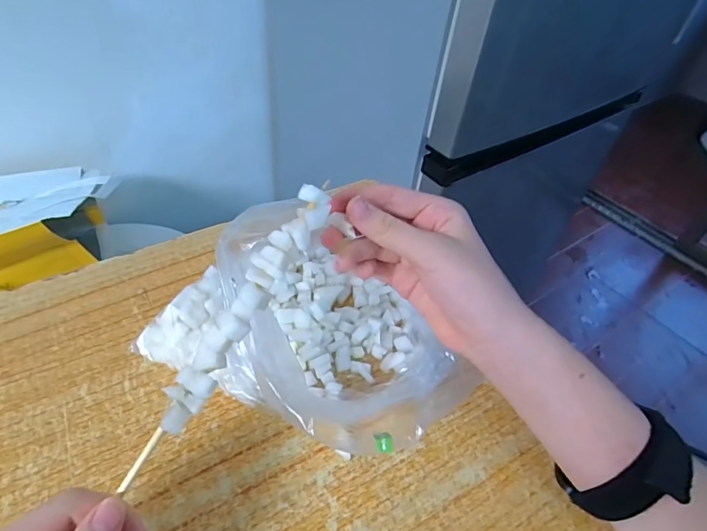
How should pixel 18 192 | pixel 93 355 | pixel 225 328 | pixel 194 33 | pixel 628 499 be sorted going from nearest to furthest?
1. pixel 225 328
2. pixel 628 499
3. pixel 93 355
4. pixel 18 192
5. pixel 194 33

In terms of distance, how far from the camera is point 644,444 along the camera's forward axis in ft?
0.83

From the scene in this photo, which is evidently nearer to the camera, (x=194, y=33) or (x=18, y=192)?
(x=18, y=192)

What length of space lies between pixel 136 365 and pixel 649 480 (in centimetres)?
34.1

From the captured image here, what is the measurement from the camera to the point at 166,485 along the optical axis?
28.1 centimetres

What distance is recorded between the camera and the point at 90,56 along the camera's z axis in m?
0.81

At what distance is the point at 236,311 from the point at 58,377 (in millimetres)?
215

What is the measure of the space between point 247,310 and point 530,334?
154 millimetres

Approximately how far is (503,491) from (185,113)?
938mm

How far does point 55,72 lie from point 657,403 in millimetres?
1752

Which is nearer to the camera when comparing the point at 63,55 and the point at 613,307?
the point at 63,55

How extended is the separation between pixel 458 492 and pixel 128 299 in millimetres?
306

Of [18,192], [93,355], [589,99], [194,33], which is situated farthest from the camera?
[589,99]

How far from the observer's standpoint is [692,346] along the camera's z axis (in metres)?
1.55

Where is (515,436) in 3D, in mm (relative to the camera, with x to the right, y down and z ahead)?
(116, 124, 331)

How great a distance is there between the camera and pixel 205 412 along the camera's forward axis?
0.32 metres

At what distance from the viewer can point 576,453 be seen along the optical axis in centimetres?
26.7

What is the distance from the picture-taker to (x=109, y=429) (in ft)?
0.98

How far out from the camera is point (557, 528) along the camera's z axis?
29.2 cm

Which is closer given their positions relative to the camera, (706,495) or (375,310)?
(706,495)

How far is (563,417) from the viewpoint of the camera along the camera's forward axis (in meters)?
0.26

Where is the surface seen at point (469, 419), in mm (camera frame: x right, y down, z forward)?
(85, 115, 337)

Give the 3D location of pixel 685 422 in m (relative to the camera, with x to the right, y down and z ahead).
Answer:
(0.993, 0.473, 1.418)
